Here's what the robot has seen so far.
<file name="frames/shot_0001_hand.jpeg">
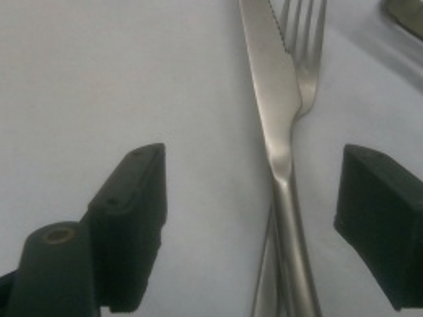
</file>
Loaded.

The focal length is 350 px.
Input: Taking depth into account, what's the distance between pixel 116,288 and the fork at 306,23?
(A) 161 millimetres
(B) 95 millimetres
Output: (A) 161 millimetres
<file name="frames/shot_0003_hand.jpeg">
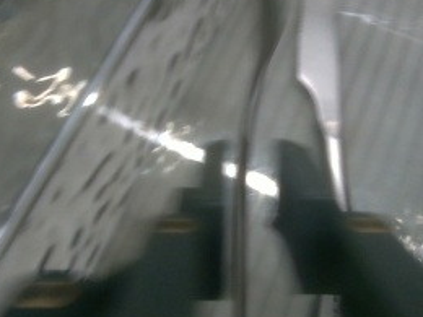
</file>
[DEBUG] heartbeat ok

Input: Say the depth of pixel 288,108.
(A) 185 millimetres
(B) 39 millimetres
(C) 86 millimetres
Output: (A) 185 millimetres
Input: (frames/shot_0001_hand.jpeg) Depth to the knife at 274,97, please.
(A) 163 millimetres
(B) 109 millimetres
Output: (A) 163 millimetres
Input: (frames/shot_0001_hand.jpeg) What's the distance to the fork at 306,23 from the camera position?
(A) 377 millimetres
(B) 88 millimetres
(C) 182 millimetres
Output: (C) 182 millimetres
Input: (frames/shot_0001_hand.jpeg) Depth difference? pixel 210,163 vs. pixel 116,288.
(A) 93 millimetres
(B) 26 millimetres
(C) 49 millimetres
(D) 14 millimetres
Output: (A) 93 millimetres
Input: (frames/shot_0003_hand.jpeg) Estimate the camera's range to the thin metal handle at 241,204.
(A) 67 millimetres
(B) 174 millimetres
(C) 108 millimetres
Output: (B) 174 millimetres
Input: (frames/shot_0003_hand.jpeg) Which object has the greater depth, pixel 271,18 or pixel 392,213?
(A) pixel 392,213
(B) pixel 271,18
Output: (B) pixel 271,18
